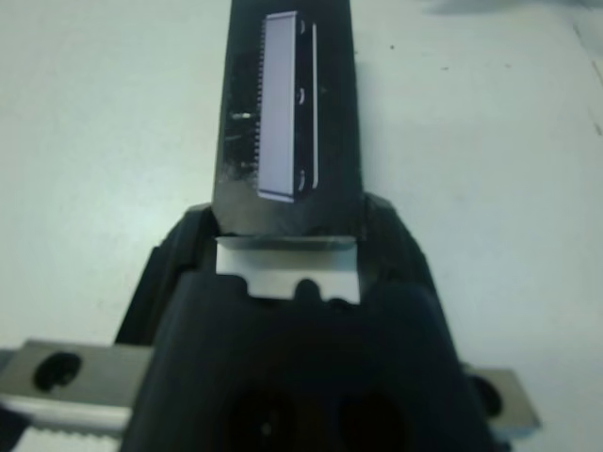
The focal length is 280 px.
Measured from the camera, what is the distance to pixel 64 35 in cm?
16.9

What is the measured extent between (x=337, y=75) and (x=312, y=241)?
6.9 cm

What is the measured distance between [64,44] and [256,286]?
0.625ft

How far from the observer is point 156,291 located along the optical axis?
2.69 inches

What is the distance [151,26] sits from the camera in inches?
6.67

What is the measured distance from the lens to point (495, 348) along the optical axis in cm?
11.7

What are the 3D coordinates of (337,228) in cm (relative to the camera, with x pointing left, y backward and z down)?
(-1.8, -9.7, 0.0)

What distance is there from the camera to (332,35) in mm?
119

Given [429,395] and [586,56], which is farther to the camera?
[586,56]

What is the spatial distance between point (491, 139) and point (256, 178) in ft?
0.42

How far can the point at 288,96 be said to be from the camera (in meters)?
0.11

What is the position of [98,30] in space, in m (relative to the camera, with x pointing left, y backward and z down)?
(0.116, -0.169, -0.122)

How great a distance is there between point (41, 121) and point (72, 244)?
7.8 centimetres

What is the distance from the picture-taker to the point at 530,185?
5.39 inches

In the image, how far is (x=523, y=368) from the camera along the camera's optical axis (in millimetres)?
115

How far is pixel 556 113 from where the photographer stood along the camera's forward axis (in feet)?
0.48

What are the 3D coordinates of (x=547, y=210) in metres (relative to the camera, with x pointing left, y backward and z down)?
(-0.128, -0.133, -0.008)

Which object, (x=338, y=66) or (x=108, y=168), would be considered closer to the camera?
(x=338, y=66)

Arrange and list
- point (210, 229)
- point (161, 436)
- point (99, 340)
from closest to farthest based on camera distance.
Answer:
point (161, 436)
point (210, 229)
point (99, 340)

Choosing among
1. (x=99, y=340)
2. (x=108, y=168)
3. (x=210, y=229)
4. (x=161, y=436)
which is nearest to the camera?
(x=161, y=436)

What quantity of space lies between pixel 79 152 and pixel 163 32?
8.9 cm

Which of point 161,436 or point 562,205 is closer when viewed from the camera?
point 161,436

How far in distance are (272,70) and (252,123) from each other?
0.03 meters
